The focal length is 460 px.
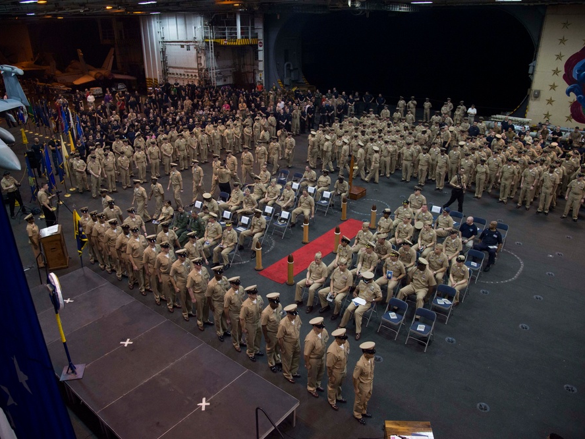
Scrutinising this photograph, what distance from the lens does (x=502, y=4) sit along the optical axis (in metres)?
22.3

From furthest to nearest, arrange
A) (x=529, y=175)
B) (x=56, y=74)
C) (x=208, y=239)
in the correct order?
(x=56, y=74), (x=529, y=175), (x=208, y=239)

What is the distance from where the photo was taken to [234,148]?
21.7m

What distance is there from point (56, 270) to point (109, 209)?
6.66 feet

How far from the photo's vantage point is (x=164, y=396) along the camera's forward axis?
7.01 m

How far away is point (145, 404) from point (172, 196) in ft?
34.8

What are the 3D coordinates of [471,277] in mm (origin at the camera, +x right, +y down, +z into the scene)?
(4371, 1410, 11280)

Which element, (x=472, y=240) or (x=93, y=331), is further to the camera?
(x=472, y=240)

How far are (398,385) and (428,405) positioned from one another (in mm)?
606

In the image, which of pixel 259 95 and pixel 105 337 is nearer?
pixel 105 337

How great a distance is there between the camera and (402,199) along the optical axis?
52.8ft

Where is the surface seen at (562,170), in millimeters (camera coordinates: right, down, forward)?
(8785, -1599, 15083)

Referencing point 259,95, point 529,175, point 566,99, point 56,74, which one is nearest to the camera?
point 529,175

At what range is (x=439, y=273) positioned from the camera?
10.1 metres

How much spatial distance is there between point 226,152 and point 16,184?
9.18 metres

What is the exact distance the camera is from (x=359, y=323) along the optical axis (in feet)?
29.7

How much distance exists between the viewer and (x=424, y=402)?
754 centimetres

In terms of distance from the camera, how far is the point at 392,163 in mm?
18329

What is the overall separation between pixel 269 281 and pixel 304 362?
2.86 metres

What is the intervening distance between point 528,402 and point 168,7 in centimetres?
2668

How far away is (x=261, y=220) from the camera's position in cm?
1224

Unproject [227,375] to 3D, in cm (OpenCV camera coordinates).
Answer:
(-106, 253, 742)

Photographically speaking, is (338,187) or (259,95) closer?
(338,187)
